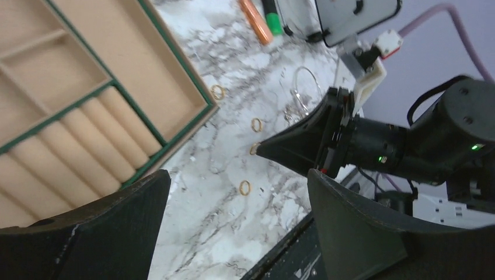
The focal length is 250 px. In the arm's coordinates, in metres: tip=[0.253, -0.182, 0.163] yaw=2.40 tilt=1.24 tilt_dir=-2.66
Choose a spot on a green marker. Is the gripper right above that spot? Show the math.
Green marker: at (274, 24)
Where the gripper would land: (133, 185)
Error right in the picture ≈ 0.203 m
Error up in the picture ≈ 0.285 m
Picture right, in the arm's axes = (cos(yaw), sin(yaw)) = (cos(2.40), sin(2.40)) = (-0.737, 0.675)
Picture up, in the arm's axes = (-sin(yaw), cos(yaw)) = (-0.675, -0.737)
Move = error right × picture right + error up × picture up = 0.203 × (-0.737, 0.675) + 0.285 × (-0.675, -0.737) = (-0.342, -0.073) m
New position = tip + move = (0.253, -0.182) + (-0.342, -0.073) = (-0.089, -0.255) m
Distance to move = √((-0.342)² + (-0.073)²) = 0.350 m
Lined up (within 0.02 m)? 0.350 ≥ 0.02, so no
